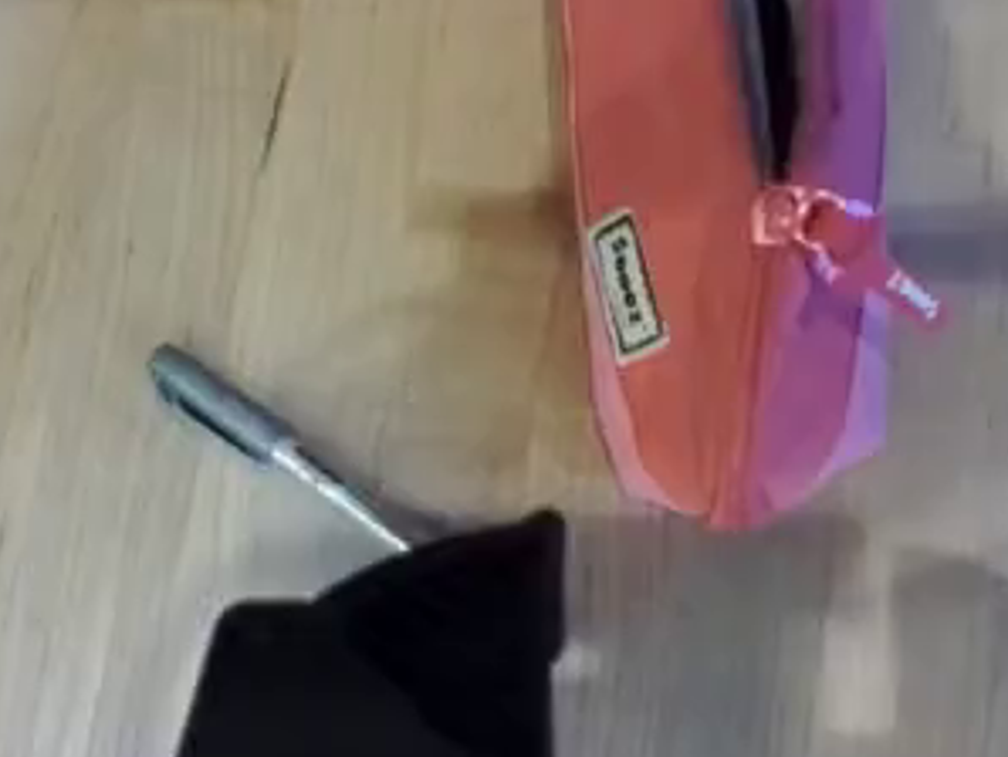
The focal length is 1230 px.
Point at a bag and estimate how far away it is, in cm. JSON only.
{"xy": [745, 295], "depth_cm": 26.5}
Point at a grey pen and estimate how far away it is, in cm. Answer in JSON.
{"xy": [194, 390], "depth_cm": 34.6}
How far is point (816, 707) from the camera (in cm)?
34.1
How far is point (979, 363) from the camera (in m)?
0.355
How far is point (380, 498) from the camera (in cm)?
35.1
